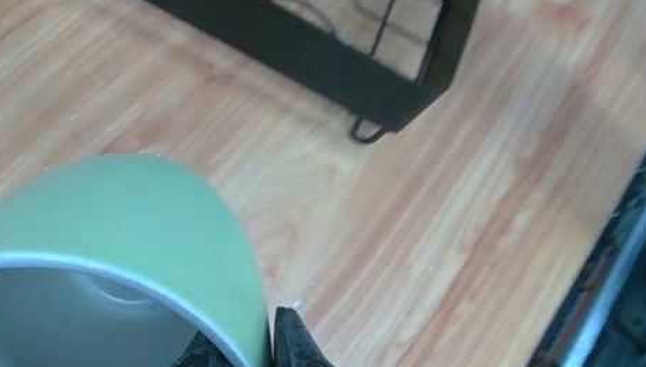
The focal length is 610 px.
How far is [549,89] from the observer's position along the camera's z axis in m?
0.467

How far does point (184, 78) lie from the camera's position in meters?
0.356

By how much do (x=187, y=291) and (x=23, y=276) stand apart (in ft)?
0.250

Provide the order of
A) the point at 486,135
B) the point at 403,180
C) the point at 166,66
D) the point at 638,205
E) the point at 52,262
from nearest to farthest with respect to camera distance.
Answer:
the point at 52,262, the point at 166,66, the point at 403,180, the point at 486,135, the point at 638,205

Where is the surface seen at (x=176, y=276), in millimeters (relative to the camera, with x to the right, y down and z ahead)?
(-26, 16, 103)

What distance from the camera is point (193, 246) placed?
119 millimetres

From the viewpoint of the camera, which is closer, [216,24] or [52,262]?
[52,262]

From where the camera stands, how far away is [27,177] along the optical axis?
0.992 ft

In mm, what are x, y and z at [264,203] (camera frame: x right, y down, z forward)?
(-34, 12, 350)

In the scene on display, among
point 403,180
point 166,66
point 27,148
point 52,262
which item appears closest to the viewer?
point 52,262

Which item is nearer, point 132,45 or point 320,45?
point 320,45

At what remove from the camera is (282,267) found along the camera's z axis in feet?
1.118

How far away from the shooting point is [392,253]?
371mm

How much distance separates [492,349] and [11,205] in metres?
0.325

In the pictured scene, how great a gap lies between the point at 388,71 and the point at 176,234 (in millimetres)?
221

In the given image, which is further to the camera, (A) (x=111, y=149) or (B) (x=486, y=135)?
(B) (x=486, y=135)

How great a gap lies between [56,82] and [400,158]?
0.690 ft

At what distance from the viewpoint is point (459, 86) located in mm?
435

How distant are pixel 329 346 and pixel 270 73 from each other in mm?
168

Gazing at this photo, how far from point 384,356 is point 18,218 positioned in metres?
0.273

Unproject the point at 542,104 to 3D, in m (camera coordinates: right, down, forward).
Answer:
(0.156, -0.055, 0.460)

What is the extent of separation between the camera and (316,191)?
36.5 cm

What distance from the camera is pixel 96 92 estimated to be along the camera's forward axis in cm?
33.2
